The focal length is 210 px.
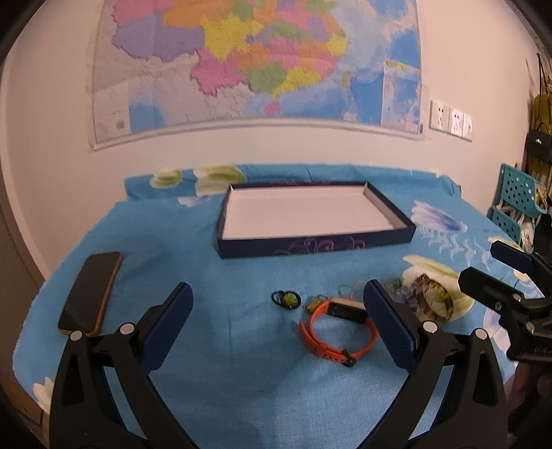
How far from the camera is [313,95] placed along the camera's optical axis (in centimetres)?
41.3

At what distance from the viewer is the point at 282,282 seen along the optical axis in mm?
237

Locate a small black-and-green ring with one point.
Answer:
(285, 299)

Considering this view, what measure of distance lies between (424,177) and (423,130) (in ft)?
0.459

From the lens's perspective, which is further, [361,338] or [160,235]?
[160,235]

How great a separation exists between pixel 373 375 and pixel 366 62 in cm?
58.1

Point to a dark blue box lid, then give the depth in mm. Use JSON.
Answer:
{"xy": [311, 248], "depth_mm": 275}

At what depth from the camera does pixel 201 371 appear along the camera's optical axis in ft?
0.459

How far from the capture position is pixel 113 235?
29.8 cm

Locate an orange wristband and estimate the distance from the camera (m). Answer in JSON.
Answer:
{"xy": [336, 328], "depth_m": 0.183}

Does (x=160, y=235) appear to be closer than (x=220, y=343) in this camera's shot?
No

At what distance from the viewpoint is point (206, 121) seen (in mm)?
424

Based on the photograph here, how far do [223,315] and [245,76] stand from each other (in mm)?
450

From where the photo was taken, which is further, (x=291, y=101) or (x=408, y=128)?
(x=408, y=128)

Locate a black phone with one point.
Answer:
[91, 292]

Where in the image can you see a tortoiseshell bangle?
[436, 302]

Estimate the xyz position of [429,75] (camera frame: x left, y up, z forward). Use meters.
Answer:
(-0.432, 0.418, 0.371)

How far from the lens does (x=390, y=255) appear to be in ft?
0.901

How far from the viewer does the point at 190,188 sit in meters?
0.468

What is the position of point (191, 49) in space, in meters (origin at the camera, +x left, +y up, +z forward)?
(0.191, 0.387, 0.327)

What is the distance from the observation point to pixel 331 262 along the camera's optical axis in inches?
10.50

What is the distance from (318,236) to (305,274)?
5.2 cm
